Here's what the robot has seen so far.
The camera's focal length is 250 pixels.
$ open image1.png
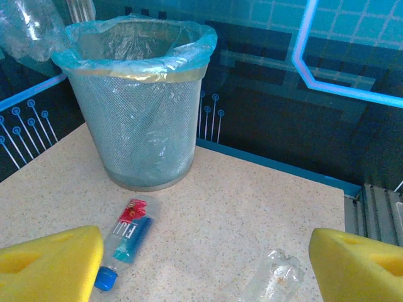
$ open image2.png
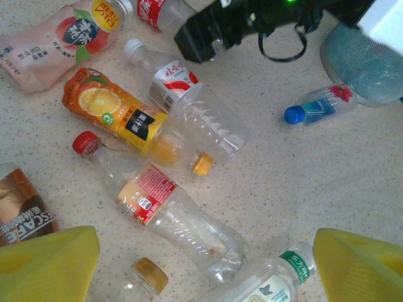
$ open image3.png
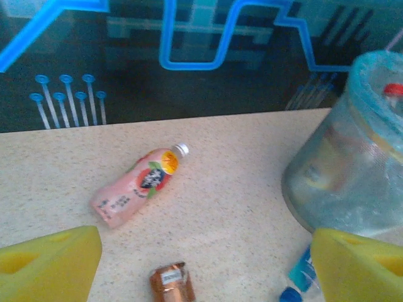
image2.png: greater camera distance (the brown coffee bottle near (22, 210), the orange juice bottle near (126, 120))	orange juice bottle
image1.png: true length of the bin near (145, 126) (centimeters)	34
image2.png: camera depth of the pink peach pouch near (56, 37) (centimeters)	31
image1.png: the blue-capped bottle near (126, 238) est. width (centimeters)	6
